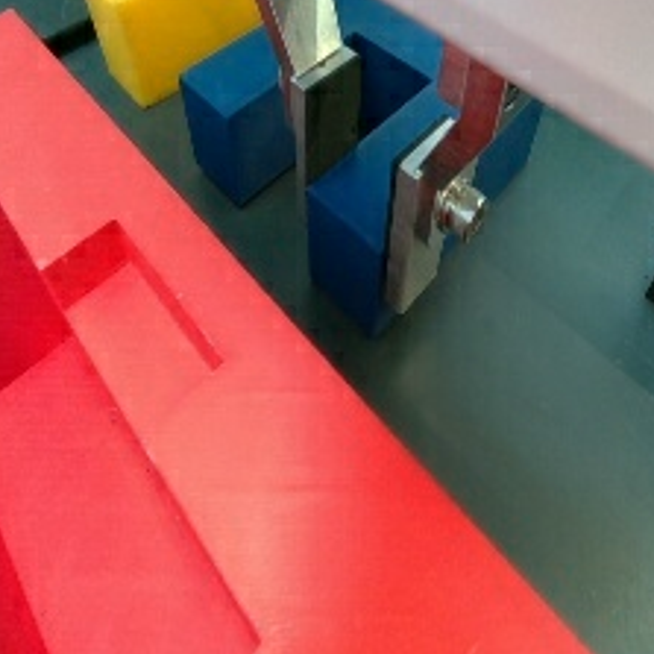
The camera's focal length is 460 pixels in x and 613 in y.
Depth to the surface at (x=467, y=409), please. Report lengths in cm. Looks like 13.7 centimeters.
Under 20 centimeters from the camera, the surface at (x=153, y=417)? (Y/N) Y
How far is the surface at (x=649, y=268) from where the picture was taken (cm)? The depth is 16.3 centimeters.
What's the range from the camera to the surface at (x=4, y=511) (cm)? The surface at (x=4, y=511) sits about 11.8 centimeters away.
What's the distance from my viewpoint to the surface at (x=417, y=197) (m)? I'd say 0.121 meters.
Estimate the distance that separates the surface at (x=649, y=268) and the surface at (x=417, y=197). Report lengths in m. Close to 0.103 meters.
